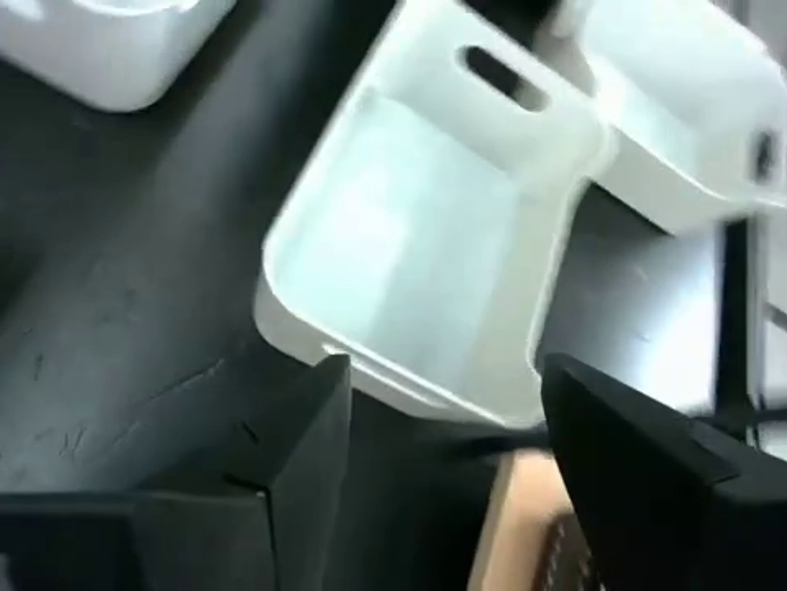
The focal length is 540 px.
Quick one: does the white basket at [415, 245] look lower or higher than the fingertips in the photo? higher
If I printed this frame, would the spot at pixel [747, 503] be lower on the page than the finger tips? yes
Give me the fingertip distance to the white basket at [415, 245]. about 22.4 cm
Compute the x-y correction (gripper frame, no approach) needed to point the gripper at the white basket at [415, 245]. left by 0.6 cm; down by 2.9 cm
